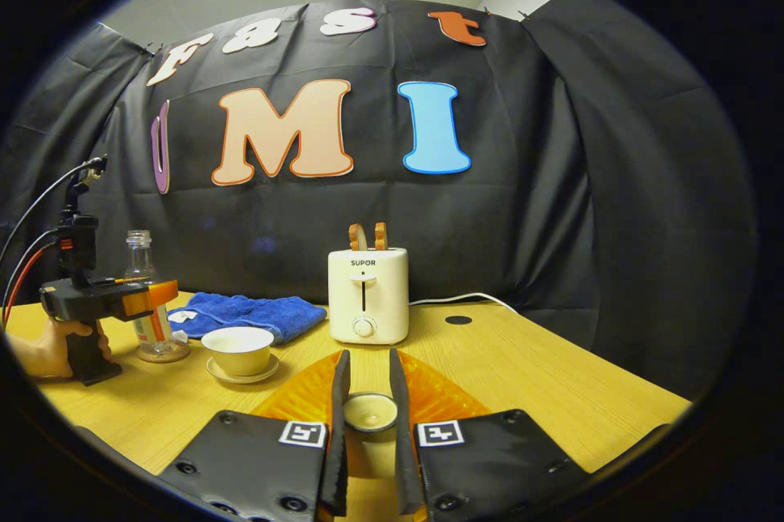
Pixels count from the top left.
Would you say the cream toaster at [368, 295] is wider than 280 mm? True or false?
False
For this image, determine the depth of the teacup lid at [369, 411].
9.8 cm
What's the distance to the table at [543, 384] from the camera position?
20.6 cm
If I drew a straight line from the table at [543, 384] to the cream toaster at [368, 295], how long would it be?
28.2 cm
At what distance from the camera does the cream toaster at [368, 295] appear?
37.6 cm
